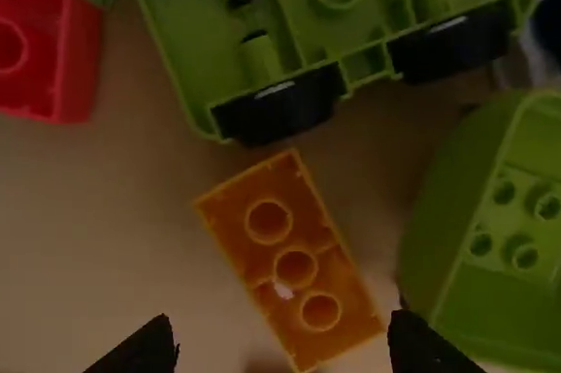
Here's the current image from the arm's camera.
Operator: I'm curious how wide the orange block located at (x=296, y=295) is. Answer in cm.
Robot: I'd put it at 3.0cm.
Operator: The orange block located at (x=296, y=295) — real length in cm?
Robot: Around 6.4cm long.
